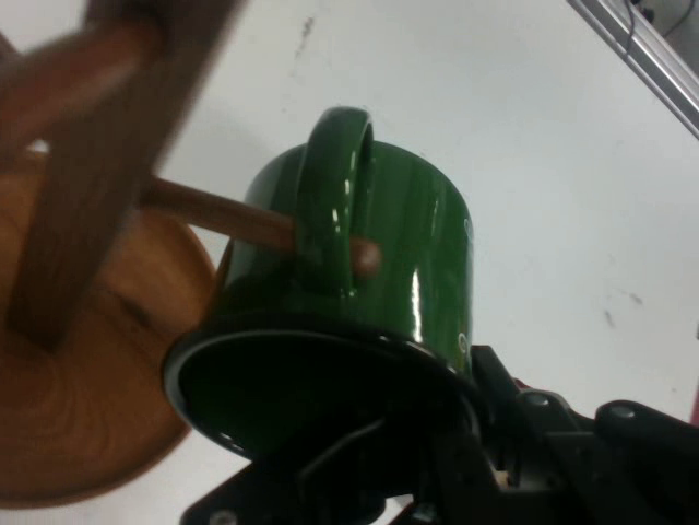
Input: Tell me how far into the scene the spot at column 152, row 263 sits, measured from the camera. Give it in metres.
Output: Close to 0.31 m.
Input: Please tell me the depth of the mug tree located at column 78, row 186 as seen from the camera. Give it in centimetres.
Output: Close to 16 cm.
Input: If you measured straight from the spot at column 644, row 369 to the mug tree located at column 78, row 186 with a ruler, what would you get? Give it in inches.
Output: That's roughly 17 in.
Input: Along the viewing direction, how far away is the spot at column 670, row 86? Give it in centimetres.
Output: 67 cm, roughly.
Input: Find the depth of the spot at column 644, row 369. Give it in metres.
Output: It's 0.47 m away.
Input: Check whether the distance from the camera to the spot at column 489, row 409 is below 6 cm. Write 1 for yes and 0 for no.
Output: 0
